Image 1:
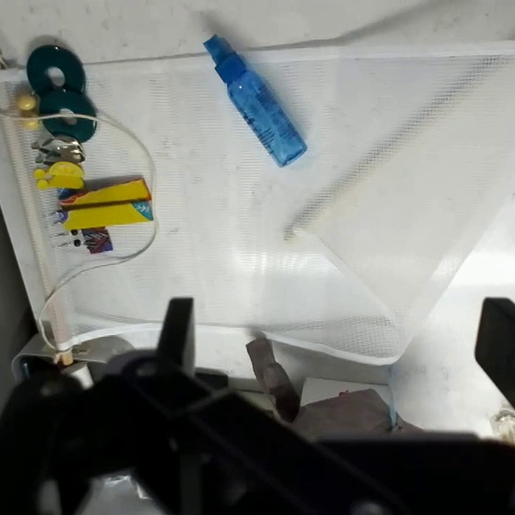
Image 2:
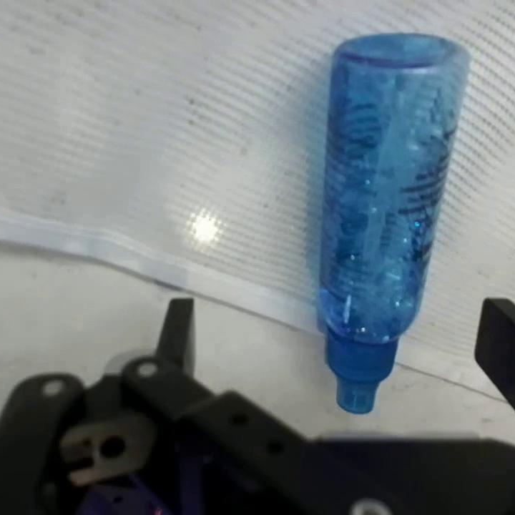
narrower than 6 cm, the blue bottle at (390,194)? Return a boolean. True
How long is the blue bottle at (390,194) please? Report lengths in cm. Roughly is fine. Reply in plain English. close to 11 cm
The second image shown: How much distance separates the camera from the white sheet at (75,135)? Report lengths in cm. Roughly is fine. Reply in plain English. The camera is 14 cm from the white sheet at (75,135).
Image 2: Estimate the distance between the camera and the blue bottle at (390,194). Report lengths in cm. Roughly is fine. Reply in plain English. That's 13 cm.
